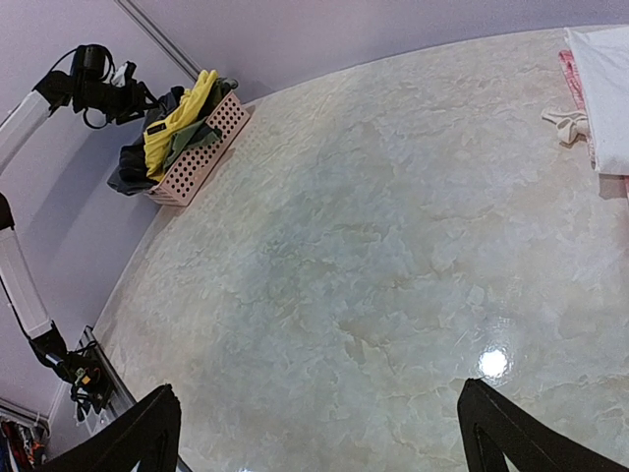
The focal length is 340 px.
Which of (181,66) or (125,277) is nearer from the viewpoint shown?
(125,277)

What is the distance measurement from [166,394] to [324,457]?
20.6 centimetres

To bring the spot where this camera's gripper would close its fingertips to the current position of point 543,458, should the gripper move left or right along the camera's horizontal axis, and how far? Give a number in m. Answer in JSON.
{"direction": "right", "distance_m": 0.047}

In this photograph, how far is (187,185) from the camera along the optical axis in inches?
26.03

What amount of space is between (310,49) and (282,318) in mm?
568

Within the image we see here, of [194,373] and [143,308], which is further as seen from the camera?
[143,308]

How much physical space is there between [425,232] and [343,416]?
0.18 m

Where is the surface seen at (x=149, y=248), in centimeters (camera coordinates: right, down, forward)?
(-36.6, 2.9, 67.8)

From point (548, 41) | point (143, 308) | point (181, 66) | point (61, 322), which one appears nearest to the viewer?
point (548, 41)

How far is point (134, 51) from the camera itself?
715 mm

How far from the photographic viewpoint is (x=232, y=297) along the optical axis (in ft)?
1.37

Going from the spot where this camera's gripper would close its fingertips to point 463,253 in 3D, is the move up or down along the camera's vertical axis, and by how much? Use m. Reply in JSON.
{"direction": "up", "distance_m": 0.037}

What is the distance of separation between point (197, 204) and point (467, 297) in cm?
55.3

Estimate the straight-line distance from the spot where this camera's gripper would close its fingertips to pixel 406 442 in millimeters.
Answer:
167

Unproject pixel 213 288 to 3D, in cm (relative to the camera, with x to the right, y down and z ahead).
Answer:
(-14.4, 7.5, 45.3)

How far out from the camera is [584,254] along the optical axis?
204 millimetres

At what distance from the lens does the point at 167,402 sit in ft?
0.28

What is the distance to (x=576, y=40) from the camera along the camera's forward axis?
25.4cm

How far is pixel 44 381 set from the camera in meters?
0.59

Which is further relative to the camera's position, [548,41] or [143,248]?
[143,248]

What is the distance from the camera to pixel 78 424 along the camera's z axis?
0.47 metres

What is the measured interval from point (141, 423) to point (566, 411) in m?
0.24

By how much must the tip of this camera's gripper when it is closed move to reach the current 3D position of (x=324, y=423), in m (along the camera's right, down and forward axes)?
(0.006, 0.107, 0.161)

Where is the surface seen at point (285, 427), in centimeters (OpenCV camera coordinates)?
(-2.8, 17.5, 27.1)

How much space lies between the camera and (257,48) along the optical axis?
2.288ft

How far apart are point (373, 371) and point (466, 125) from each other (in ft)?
0.94

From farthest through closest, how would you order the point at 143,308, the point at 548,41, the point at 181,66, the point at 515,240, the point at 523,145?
1. the point at 181,66
2. the point at 143,308
3. the point at 548,41
4. the point at 523,145
5. the point at 515,240
